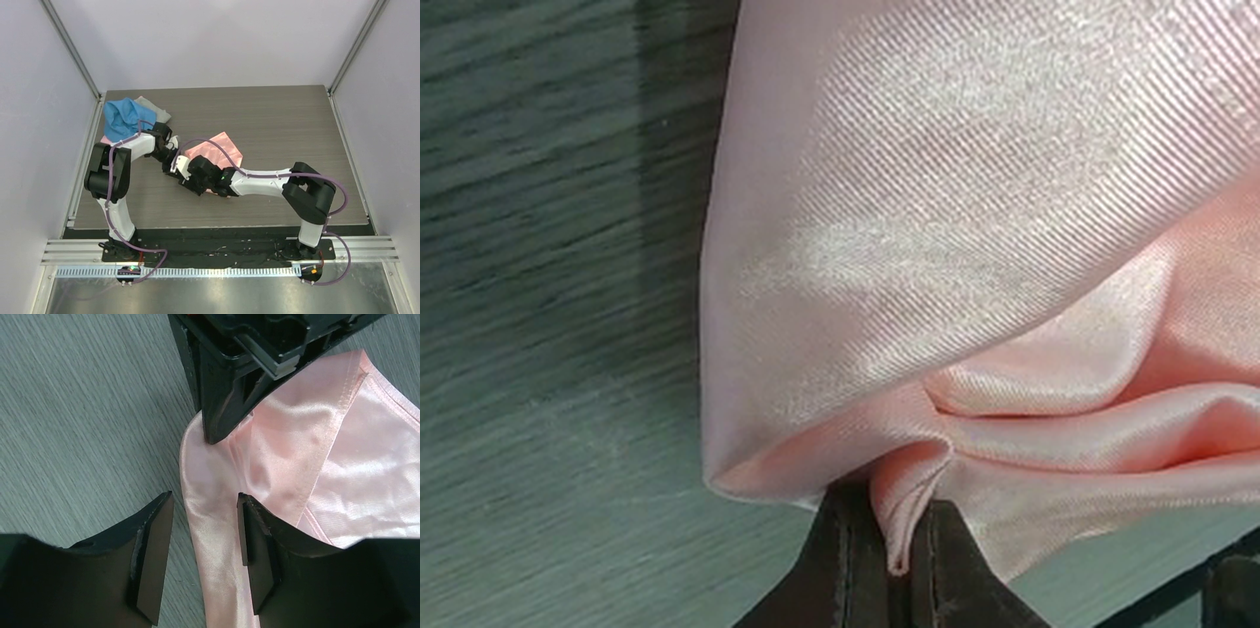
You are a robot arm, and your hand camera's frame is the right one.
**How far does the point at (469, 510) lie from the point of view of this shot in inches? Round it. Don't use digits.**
Five inches

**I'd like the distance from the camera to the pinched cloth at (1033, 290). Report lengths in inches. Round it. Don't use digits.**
Five inches

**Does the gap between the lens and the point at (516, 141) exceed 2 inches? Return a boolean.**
True

